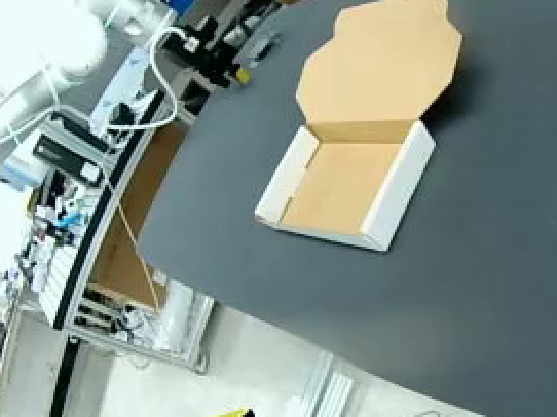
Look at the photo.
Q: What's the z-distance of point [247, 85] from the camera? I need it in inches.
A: 36.4
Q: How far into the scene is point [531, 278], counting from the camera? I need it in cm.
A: 30.9
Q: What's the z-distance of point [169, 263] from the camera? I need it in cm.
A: 78.6
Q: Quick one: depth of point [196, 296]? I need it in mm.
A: 1866
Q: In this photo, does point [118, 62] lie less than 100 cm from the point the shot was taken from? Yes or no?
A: No
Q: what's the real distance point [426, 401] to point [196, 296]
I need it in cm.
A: 112.3
